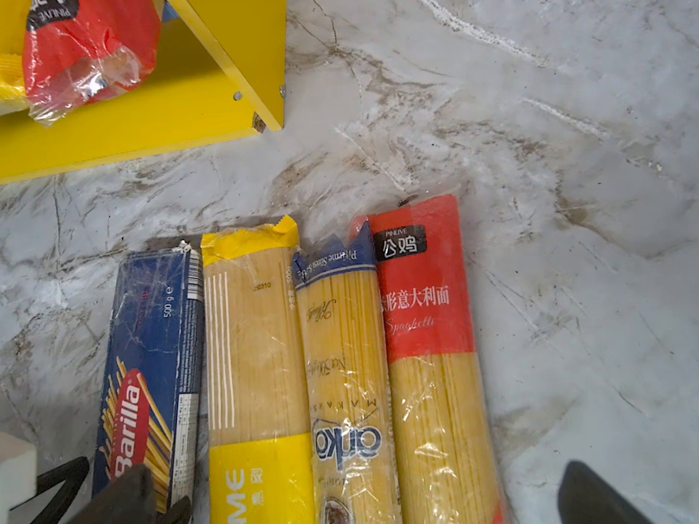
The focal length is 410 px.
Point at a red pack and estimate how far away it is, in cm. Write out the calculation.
Location: (435, 370)
Edges: (393, 421), (485, 406)
Size in the image = √((485 − 393)² + (421 − 406)²) = 93 px
Real size ≈ 5.9 cm
Distance from the camera = focal length × real size ÷ size in the image = 410 × 5.9 ÷ 93 = 26.0 cm
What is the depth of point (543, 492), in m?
0.260
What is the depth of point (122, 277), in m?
0.349
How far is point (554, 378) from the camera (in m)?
0.275
